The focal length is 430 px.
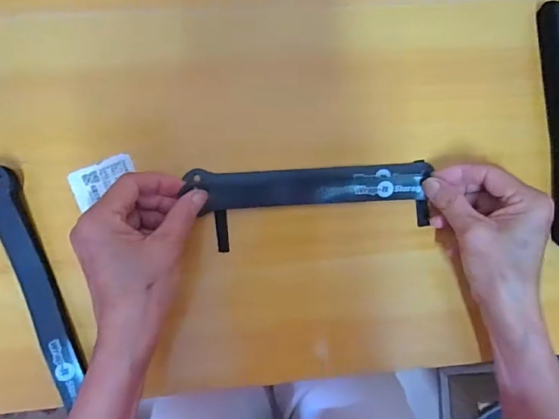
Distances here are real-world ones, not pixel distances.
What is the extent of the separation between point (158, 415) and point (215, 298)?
16.1 cm

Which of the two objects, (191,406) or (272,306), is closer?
(272,306)

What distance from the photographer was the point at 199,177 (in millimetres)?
339

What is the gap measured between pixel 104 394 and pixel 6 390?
0.440 feet

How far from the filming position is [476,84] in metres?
0.368

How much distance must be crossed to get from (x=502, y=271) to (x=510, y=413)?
4.34 inches

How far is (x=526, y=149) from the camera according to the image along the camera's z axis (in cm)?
35.7

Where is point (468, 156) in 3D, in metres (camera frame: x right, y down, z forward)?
(0.153, -0.043, 0.339)

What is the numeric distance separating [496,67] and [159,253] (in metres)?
0.320

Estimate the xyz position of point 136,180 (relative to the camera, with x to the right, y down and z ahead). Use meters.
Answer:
(-0.097, -0.020, 0.298)

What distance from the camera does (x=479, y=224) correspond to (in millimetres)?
290

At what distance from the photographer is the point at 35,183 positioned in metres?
0.339

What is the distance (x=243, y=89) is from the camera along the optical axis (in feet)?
1.159

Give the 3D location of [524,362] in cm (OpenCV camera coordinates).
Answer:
(16.6, 10.3, 28.5)

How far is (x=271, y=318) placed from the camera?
0.404 metres

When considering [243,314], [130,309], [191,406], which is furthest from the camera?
[191,406]

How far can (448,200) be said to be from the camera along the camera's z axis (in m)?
0.309

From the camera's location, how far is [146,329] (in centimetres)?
27.1

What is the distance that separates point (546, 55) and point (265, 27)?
235 millimetres

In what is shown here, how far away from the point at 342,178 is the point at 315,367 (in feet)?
0.619

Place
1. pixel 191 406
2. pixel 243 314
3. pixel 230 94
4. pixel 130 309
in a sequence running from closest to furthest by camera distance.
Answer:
pixel 130 309, pixel 230 94, pixel 243 314, pixel 191 406

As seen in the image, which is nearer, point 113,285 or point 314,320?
point 113,285

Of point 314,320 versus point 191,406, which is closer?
point 314,320
